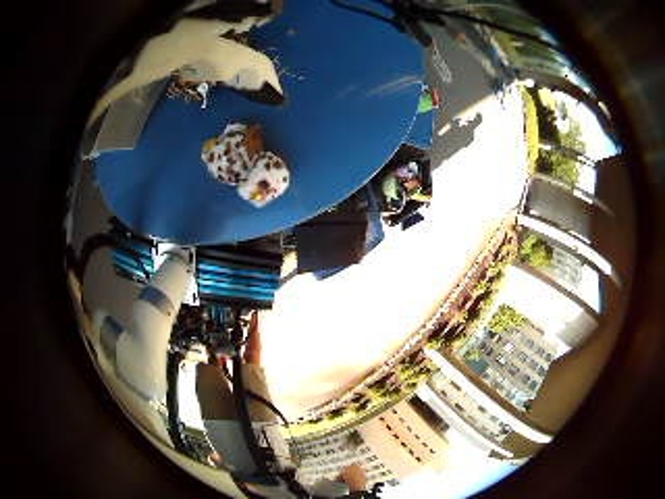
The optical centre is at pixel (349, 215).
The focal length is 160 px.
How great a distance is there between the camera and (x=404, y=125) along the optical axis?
0.379 m

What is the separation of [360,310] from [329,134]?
2070 mm

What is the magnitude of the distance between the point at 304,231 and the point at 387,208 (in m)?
0.660

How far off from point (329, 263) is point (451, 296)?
429.0cm

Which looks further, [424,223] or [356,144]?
[424,223]

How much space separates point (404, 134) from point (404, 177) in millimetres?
847

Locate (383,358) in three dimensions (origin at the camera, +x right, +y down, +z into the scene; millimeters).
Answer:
(870, 3139, 3112)

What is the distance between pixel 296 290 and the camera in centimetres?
135.9

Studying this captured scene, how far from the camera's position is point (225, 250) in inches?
12.66

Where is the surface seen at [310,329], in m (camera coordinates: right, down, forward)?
(-0.434, 1.164, 1.632)

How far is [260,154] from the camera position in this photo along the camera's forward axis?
21.1cm

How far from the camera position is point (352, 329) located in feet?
6.580

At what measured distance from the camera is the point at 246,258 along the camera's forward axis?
35.0 centimetres

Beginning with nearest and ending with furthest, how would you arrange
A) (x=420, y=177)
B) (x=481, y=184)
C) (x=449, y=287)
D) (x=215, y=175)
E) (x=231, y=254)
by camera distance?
(x=215, y=175), (x=231, y=254), (x=420, y=177), (x=481, y=184), (x=449, y=287)

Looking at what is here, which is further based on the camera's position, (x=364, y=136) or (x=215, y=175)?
(x=364, y=136)

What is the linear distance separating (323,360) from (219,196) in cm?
275.7

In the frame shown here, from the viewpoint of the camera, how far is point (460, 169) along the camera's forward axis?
1.960 m

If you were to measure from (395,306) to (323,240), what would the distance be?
2.216 metres

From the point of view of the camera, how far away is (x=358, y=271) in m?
1.653

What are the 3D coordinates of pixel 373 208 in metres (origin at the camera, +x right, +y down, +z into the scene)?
(0.132, -0.108, 0.814)

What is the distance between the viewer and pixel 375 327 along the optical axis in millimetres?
2285

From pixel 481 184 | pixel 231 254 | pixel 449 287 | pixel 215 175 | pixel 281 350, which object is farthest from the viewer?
pixel 449 287

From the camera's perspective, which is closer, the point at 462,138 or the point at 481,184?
the point at 462,138
